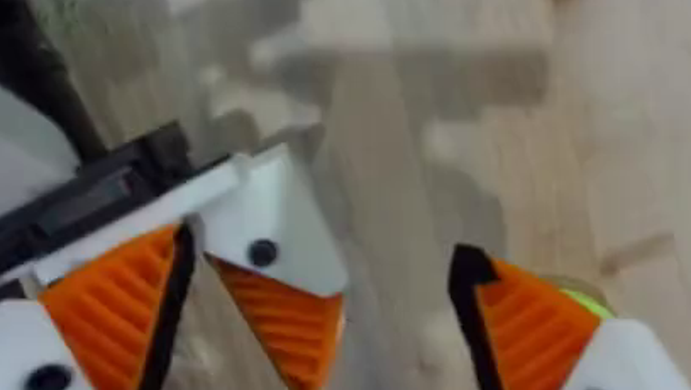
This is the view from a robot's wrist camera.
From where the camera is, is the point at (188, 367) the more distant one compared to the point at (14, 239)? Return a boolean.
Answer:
True
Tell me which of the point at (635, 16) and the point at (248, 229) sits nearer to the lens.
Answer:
The point at (248, 229)
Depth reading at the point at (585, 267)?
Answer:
388 mm
